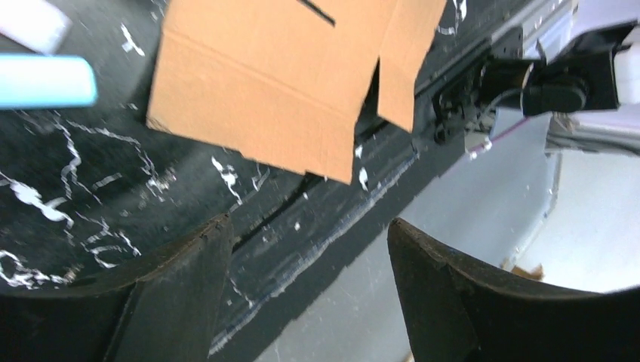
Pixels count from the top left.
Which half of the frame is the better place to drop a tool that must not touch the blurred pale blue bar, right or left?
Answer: Right
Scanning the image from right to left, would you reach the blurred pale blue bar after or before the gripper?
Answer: After
